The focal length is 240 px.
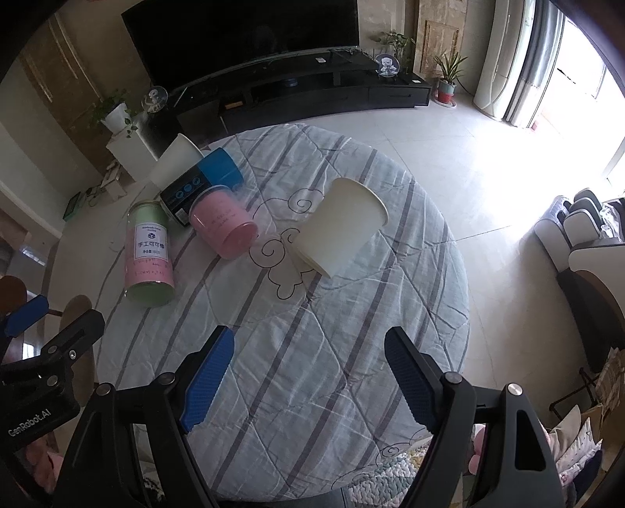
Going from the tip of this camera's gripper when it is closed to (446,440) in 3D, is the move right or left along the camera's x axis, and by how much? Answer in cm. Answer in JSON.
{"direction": "right", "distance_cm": 3.7}

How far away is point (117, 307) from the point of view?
0.28 meters

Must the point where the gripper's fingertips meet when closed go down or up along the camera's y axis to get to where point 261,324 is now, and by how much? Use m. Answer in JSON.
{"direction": "down", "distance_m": 0.025}

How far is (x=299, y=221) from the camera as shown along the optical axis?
296 millimetres

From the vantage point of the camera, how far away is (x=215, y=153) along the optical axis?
28.5cm

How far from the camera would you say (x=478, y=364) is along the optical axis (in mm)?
795

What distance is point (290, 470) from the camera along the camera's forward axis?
185mm

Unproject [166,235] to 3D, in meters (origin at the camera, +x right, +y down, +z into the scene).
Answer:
(-0.187, -0.043, 0.280)

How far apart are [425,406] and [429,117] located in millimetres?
2042

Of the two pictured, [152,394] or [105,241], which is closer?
[152,394]

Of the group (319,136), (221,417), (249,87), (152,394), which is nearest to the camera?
(152,394)

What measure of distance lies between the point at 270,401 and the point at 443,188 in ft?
4.45

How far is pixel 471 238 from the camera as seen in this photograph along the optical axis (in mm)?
1020

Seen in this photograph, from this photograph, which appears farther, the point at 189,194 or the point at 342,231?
the point at 189,194

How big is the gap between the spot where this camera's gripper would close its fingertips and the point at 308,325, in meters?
0.12

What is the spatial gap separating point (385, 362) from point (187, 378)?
0.20m

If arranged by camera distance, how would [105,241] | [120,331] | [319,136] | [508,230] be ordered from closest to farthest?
[120,331] → [319,136] → [508,230] → [105,241]

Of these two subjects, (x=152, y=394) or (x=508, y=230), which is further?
(x=508, y=230)

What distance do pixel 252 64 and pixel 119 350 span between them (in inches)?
70.76

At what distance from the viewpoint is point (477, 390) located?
63 mm

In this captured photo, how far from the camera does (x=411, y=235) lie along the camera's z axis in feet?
0.89

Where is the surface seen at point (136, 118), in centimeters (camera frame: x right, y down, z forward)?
(-119.2, -103.9, 111.9)

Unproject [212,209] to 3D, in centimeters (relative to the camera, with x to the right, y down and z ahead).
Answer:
(-10.7, -6.5, 25.1)

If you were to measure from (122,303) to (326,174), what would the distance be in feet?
1.18

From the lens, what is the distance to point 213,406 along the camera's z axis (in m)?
0.22

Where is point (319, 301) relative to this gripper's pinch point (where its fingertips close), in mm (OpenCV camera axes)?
(11, -1, 126)

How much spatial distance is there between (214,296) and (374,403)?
0.21 metres
